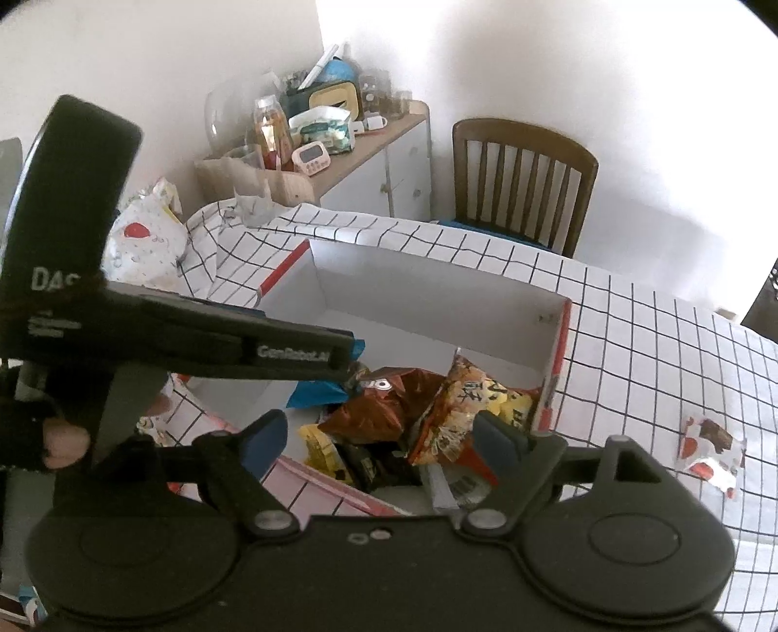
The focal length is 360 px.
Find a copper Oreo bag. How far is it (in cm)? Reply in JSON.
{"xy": [395, 395], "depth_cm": 27.8}
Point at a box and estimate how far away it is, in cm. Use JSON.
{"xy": [414, 308], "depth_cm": 37.3}
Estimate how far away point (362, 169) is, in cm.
72.9
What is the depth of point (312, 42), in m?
0.844
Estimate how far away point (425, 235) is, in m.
0.530
